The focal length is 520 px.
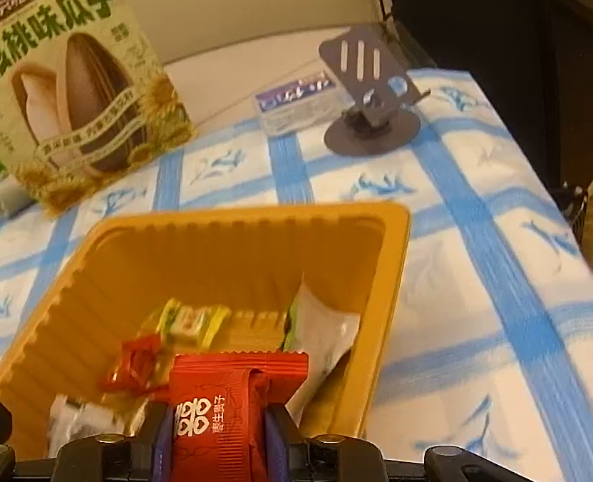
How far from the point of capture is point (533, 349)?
0.26 meters

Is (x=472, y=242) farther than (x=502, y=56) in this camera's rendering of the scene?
No

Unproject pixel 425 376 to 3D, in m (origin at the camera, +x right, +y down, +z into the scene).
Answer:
(0.069, 0.070, 0.271)

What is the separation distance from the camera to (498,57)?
856 millimetres

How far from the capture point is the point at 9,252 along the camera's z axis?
0.51 meters

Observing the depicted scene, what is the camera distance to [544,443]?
0.22 meters

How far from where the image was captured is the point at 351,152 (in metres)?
0.46

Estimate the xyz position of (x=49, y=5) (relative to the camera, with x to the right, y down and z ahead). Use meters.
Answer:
(-0.220, -0.227, 0.426)

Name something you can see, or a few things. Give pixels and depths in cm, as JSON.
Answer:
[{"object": "orange plastic tray", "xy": [390, 250], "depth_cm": 25.8}, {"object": "red snack packet", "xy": [229, 423], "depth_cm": 12.9}, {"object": "big sunflower-seed bag", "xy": [55, 80], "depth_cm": 46.5}]

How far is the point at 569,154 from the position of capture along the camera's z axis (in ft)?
5.15

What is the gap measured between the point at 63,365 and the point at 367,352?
19.4 centimetres

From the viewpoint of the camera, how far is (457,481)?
78 mm

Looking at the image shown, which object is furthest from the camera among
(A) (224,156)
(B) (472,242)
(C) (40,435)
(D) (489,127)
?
(A) (224,156)

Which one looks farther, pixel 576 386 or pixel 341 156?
pixel 341 156

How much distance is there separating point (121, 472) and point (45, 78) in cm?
47.3

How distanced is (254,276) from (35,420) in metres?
0.16

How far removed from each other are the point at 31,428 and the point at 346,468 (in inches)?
10.10

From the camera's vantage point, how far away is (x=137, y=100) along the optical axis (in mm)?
515
